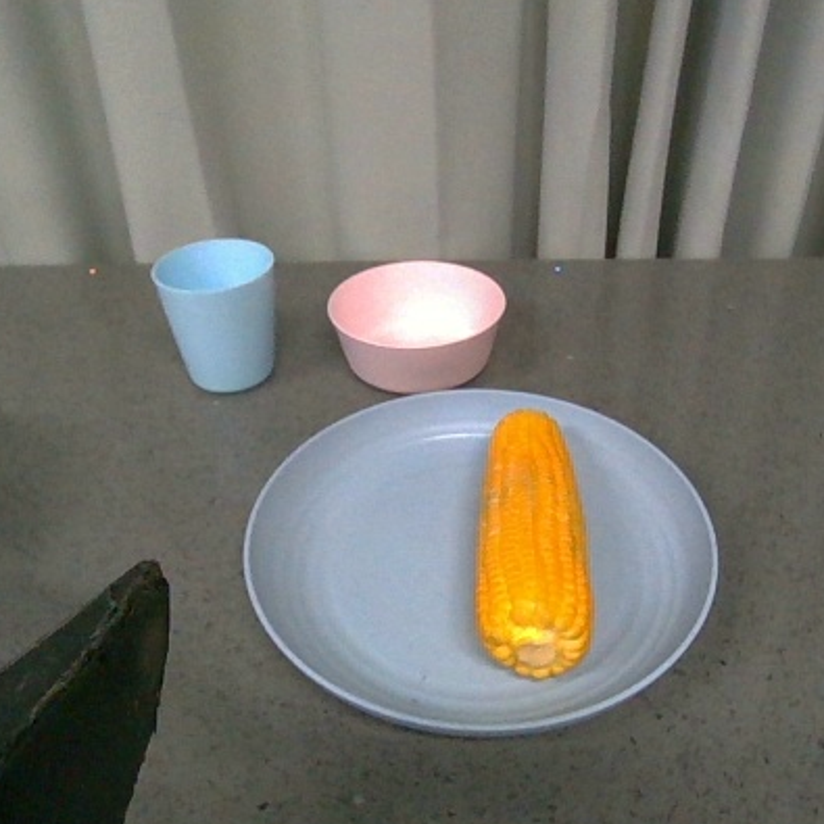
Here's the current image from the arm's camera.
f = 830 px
the corn width, estimated: 4.9 cm
the cup located at (211, 316) width, estimated: 6.6 cm
est. distance the cup located at (211, 316) to the corn located at (535, 593): 27.6 cm
physical length of the cup located at (211, 316): 10.1 cm
camera-to-corn distance: 33.9 cm
depth at the cup located at (211, 316): 50.6 cm
